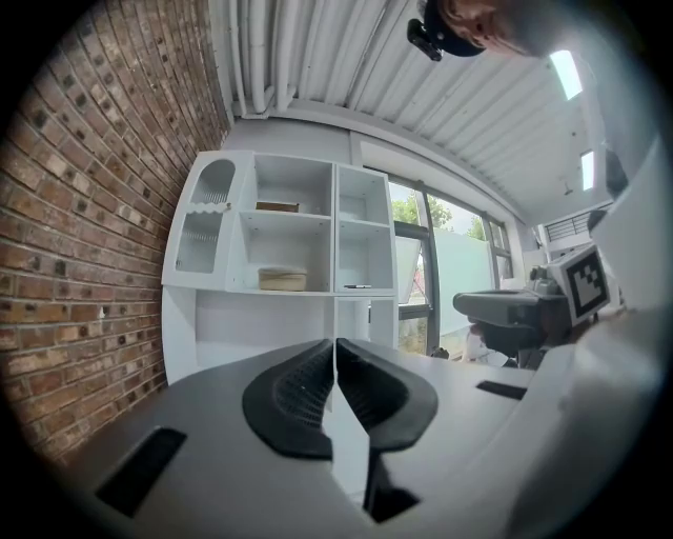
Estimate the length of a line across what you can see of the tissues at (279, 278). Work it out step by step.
Physical size ≈ 20.8 cm
Endpoints: (258, 278), (306, 278)
Apparent size = 306 - 258 = 48 px
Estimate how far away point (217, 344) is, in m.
0.719
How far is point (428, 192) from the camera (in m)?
1.808
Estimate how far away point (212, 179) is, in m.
0.569
